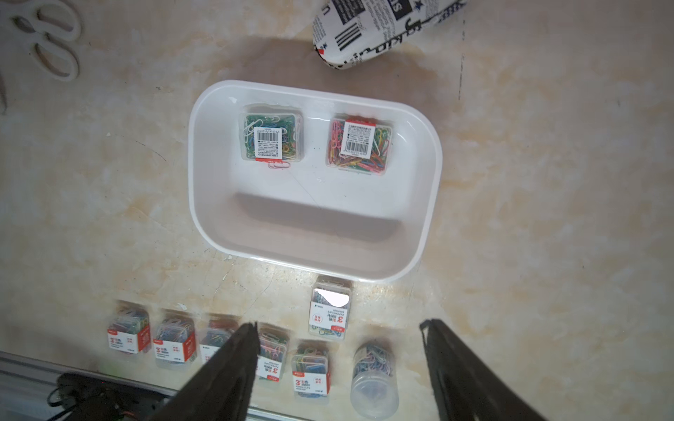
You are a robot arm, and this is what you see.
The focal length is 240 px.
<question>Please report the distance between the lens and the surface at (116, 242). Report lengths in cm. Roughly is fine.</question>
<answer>About 36cm.</answer>
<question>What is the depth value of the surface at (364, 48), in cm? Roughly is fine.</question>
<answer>About 23cm.</answer>
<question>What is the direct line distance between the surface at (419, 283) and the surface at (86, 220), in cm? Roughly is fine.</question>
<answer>About 50cm.</answer>
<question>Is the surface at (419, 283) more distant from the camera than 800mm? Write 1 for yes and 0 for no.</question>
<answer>0</answer>
